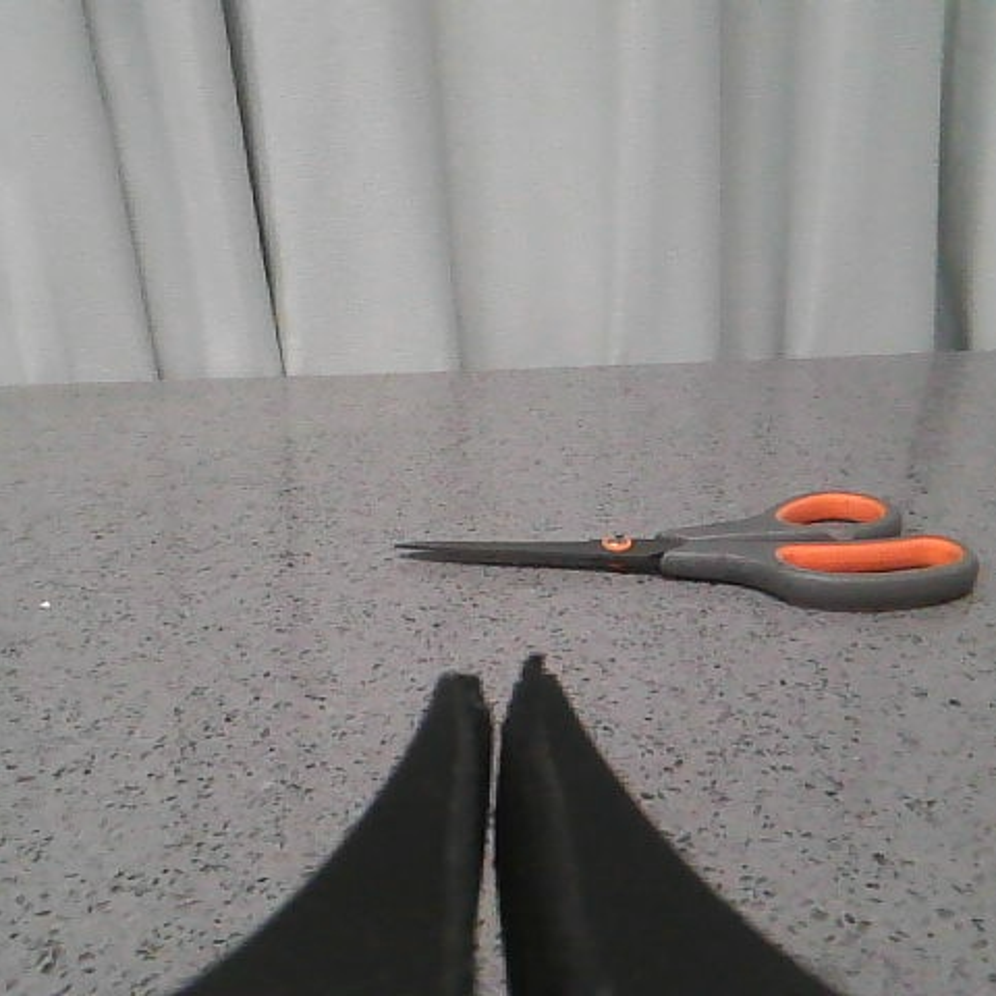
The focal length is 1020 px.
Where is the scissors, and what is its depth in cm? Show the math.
Position in the image: (824, 548)
Edge pixels: (407, 550), (970, 550)
Apparent span = 970 - 407 = 563 px
Real span: about 20.1 cm
Distance from the camera = focal length * real span / apparent span = 1020 * 20.1 / 563 = 36.4 cm
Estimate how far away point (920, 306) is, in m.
0.626
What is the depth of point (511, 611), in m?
0.346
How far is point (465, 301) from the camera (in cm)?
62.8
